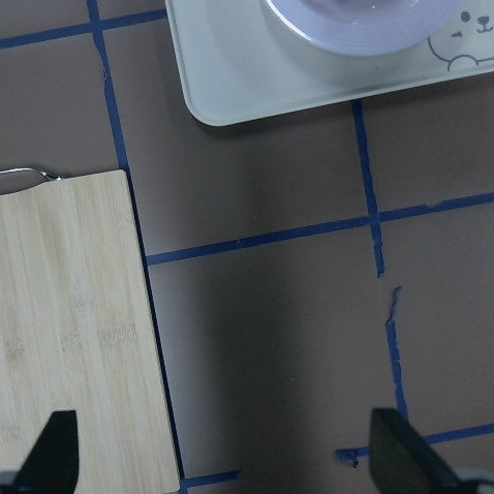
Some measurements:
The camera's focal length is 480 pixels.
**Question:** The white round plate at 341,26: how far above or below the gripper axis, as the wrist camera sees it? Reply in plain English.
**Answer:** 9.5 in up in the wrist view.

**Question:** what sideways move puts the gripper in line with the white round plate at 341,26? Reply in plain English.
**Answer:** Looks like 5.6 in right.

